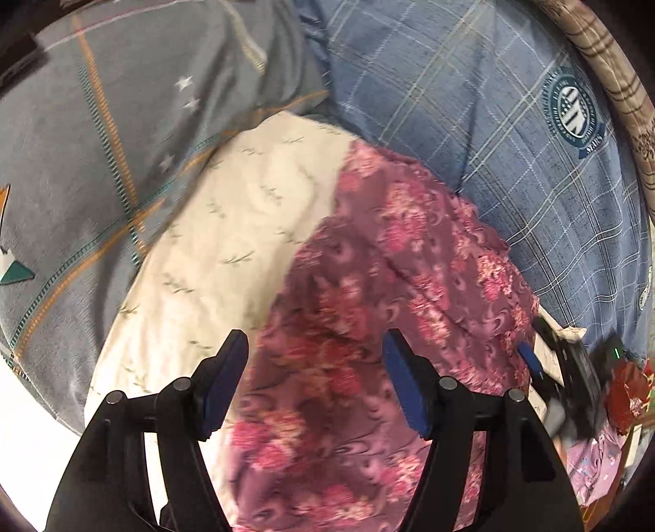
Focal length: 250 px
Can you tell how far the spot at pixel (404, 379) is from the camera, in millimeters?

About 84 mm

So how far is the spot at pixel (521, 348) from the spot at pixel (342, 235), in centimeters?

About 31.7 cm

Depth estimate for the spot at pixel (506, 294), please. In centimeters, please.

About 27.8 cm

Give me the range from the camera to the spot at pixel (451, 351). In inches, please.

About 8.2 in

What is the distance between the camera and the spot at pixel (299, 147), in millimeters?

About 237 mm

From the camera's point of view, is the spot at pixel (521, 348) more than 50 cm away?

No

